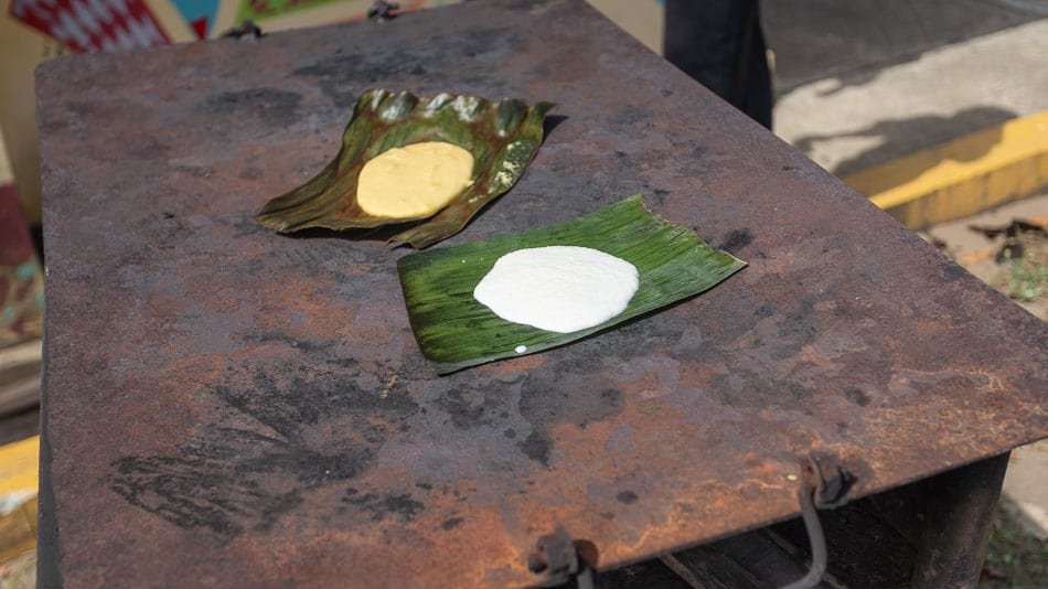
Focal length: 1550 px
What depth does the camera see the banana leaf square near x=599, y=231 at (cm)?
126.7
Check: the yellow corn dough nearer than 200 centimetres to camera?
Yes
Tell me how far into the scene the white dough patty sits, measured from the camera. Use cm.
119.4
